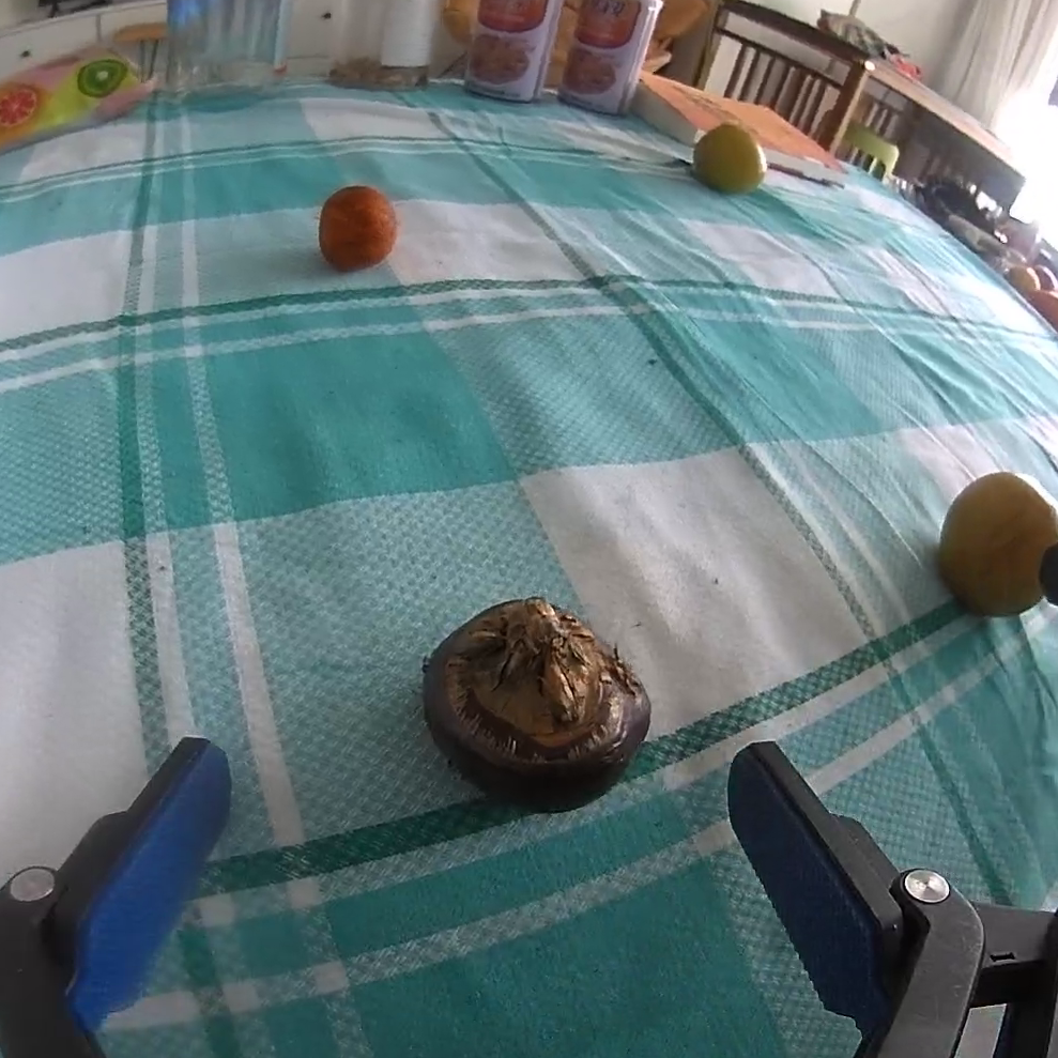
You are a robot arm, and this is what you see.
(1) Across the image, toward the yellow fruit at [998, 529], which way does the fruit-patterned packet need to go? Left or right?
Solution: Right.
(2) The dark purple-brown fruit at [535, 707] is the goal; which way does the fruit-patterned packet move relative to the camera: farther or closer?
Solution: Closer.
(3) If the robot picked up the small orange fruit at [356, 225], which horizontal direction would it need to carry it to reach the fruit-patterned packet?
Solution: Left.
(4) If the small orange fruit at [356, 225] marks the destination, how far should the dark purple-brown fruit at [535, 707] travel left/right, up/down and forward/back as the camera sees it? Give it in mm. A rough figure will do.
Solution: 52 mm to the left, 142 mm up and 97 mm forward.
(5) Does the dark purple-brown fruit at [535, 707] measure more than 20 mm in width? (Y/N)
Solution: Y.
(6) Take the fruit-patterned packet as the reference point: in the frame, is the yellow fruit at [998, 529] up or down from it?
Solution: Down.
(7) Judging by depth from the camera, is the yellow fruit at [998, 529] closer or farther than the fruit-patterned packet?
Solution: Closer.
